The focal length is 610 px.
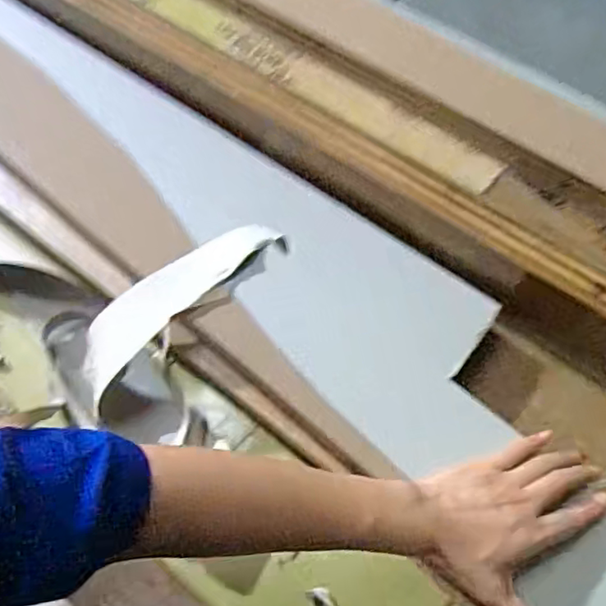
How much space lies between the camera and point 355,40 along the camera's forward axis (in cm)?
92.0

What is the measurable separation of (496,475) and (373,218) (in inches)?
12.28

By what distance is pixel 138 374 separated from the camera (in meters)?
0.62

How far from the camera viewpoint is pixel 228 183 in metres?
0.75

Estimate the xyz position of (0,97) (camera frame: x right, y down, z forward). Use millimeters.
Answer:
(-418, -284, 841)

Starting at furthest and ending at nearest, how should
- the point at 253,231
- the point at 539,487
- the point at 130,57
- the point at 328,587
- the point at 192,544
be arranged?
the point at 130,57 → the point at 253,231 → the point at 328,587 → the point at 539,487 → the point at 192,544

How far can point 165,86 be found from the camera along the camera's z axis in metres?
0.74

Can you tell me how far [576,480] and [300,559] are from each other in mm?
248

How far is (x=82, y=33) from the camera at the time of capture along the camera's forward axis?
2.555 ft

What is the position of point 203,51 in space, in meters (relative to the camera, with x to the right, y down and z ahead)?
(-0.114, -0.287, 0.702)

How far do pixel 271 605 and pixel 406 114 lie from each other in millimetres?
597

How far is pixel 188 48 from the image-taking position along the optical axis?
0.70m

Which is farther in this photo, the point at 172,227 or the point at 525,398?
the point at 172,227

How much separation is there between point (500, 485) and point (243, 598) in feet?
0.81

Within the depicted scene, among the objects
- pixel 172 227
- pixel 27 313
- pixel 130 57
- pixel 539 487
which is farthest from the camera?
pixel 172 227

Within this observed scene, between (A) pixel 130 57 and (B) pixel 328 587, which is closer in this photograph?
(B) pixel 328 587

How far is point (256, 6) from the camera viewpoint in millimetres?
861

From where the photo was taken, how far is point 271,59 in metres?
0.85

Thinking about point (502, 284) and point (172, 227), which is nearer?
point (502, 284)

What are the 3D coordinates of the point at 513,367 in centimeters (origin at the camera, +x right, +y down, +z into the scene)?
(22.2, 6.8, 65.1)

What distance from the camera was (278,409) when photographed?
561 mm

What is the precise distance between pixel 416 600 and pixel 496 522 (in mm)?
142

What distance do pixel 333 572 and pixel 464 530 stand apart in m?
0.16
